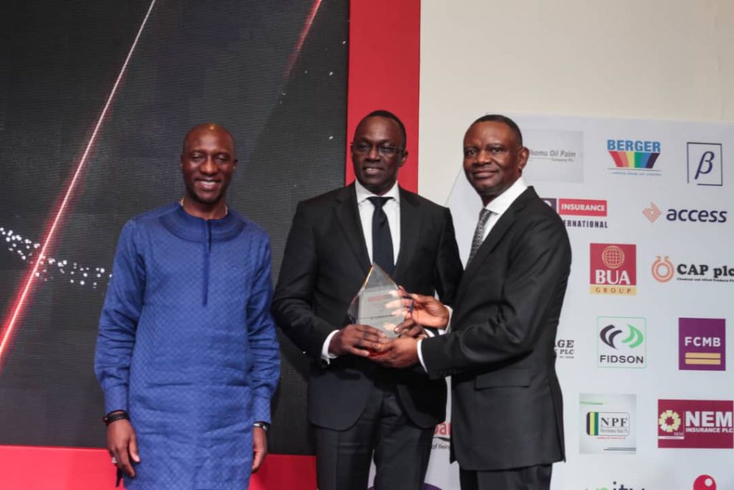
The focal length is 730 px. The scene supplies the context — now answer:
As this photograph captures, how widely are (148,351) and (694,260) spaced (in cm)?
305

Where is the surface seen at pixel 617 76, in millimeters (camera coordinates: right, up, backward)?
(1435, 965, -4191)

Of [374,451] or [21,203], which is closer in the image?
[374,451]

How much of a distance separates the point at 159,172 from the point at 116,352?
5.16 ft

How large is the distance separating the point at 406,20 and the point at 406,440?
2370mm

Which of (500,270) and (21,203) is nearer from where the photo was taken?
(500,270)

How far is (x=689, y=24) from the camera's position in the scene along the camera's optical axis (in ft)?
13.9

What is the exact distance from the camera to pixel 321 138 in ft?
12.8

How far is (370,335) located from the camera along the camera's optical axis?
2500 mm

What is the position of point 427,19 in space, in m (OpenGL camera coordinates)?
(0.34, 1.25, -4.05)

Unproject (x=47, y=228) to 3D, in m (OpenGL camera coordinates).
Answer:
(-1.65, 0.08, -3.77)

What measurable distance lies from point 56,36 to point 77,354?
1.68 m

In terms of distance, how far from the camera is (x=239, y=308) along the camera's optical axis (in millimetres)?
2557

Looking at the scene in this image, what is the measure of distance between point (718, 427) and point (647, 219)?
1192 mm

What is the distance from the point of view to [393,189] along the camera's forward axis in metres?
2.86

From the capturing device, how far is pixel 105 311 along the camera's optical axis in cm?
248

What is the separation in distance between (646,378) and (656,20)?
2040mm

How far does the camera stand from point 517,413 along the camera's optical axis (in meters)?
2.30

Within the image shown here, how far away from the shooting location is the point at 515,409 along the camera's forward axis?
7.58 feet

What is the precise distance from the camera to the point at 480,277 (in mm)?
2480

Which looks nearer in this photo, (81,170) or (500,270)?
(500,270)
